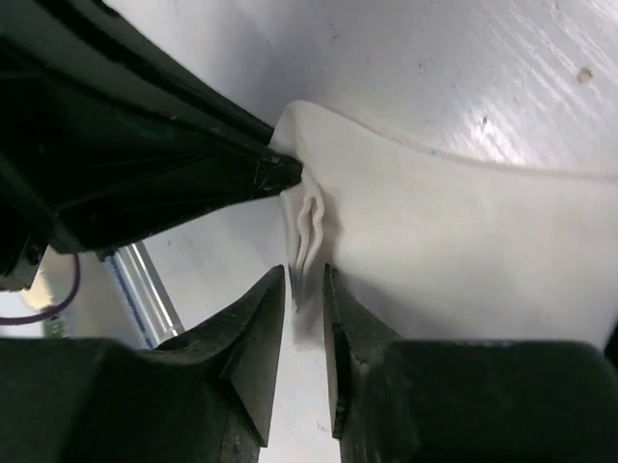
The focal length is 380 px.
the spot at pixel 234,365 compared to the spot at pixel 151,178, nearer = The spot at pixel 234,365.
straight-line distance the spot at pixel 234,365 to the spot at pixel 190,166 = 0.076 m.
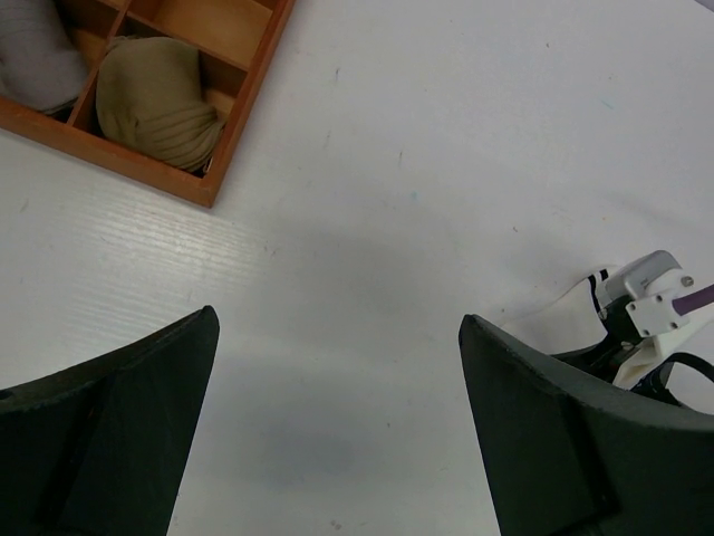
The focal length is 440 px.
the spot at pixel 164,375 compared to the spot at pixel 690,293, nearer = The spot at pixel 164,375.
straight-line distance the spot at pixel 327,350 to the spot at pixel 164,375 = 0.237 m.
